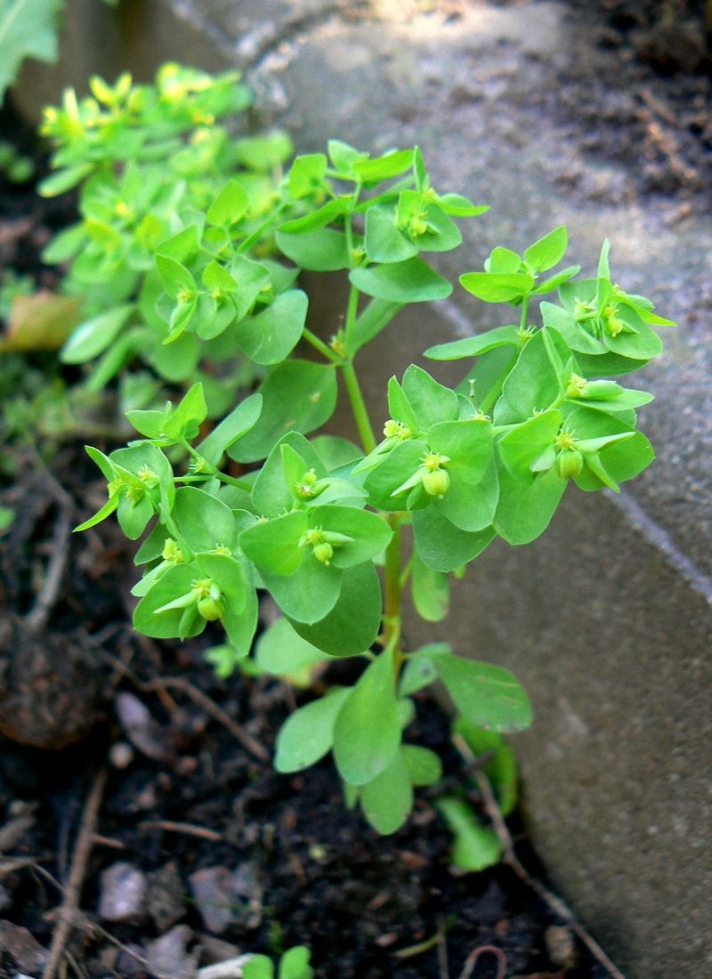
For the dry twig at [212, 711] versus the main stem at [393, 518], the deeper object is the dry twig.
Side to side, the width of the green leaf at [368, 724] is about 1.0cm.
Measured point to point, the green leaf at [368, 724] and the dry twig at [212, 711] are 6.2cm apart.
